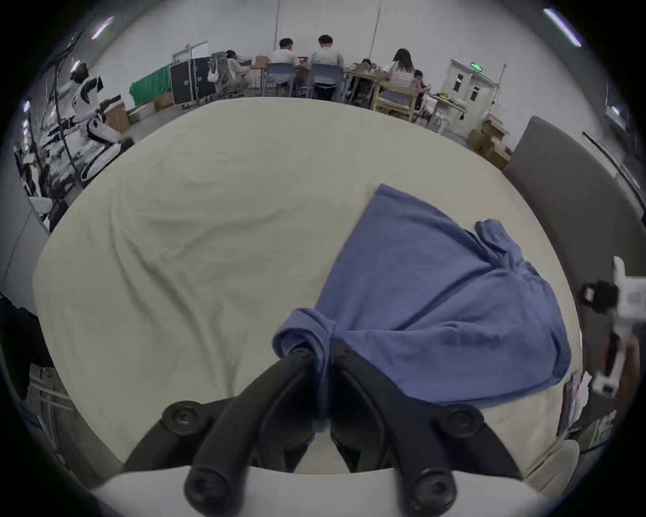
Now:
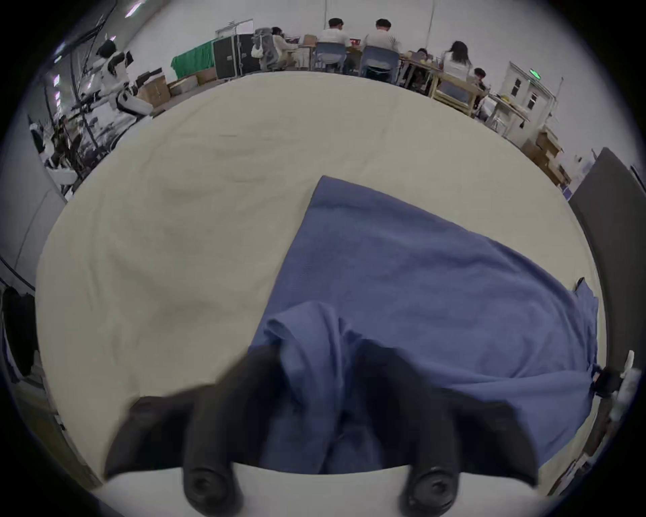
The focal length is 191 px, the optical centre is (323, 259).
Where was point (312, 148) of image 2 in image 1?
[277, 158]
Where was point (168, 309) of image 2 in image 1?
[211, 232]
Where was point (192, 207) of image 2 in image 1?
[214, 191]
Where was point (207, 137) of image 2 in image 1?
[204, 155]
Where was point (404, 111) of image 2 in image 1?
[338, 126]
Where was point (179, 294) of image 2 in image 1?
[218, 225]
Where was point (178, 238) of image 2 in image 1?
[210, 204]
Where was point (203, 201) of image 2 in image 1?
[220, 187]
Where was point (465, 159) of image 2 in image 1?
[379, 152]
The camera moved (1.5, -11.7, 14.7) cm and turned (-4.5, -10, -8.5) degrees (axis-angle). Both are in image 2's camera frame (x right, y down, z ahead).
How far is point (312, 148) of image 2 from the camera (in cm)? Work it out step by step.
In image 1: (277, 158)
Lens distortion: too large to triangulate
Depth by eye ≈ 22.1 cm
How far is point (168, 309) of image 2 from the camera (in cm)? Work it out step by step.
In image 1: (211, 232)
Lens distortion: too large to triangulate
Depth by eye ≈ 11.4 cm
